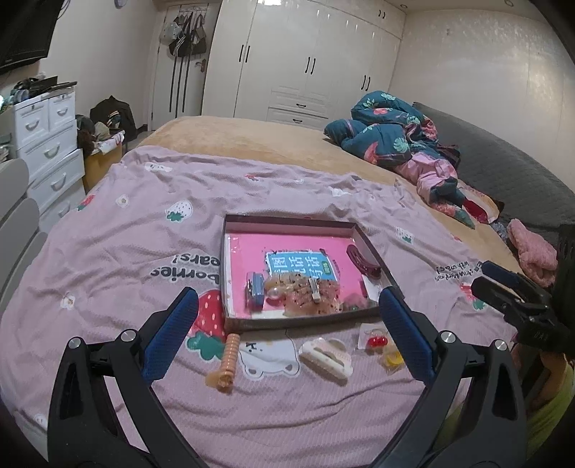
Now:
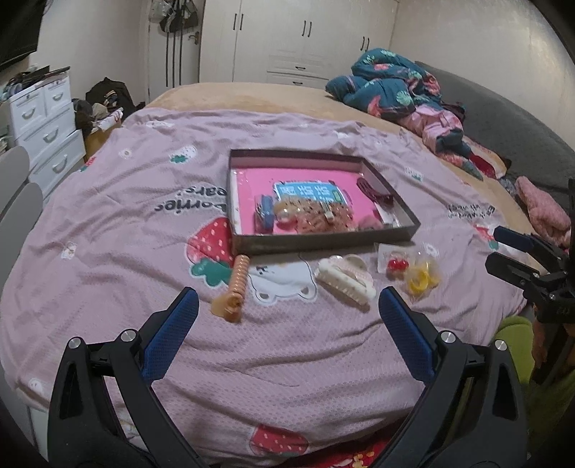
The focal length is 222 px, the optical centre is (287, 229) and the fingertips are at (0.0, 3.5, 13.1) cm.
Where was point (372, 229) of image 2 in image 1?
[356, 308]
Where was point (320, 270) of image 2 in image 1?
[303, 352]
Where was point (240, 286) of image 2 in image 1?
[231, 364]
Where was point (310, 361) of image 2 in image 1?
[290, 427]
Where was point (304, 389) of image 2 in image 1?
[284, 449]
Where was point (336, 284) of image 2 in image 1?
[317, 362]
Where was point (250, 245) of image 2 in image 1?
[241, 325]
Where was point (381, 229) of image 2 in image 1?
[364, 307]
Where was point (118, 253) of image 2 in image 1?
[118, 319]
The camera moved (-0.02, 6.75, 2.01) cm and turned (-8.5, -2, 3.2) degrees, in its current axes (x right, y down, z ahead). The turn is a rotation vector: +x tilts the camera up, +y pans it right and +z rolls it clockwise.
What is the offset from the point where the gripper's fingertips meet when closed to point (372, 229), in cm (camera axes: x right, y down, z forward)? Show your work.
Same point in image 1: (356, 308)
Lens distortion: too large to triangulate
Depth ≈ 31.2 cm
Right of the camera ≈ 12.7 cm
Down from the camera ≈ 0.0 cm
Offset = (right, down, depth) − fingertips = (12.7, 0.0, 31.2) − (0.0, 3.5, 13.1) = (12.7, -3.5, 18.1) cm
Would closing now pinch that exact spot? no
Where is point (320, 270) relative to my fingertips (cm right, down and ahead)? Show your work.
Same point in image 1: (303, 352)
Lens distortion: too large to triangulate
Depth ≈ 24.5 cm
Right of the camera ≈ 3.8 cm
Down from the camera ≈ 4.7 cm
Offset = (right, down, depth) − fingertips = (3.8, 4.7, 24.5) − (0.0, 3.5, 13.1) = (3.8, 1.2, 11.4) cm
Would closing now pinch that exact spot? no
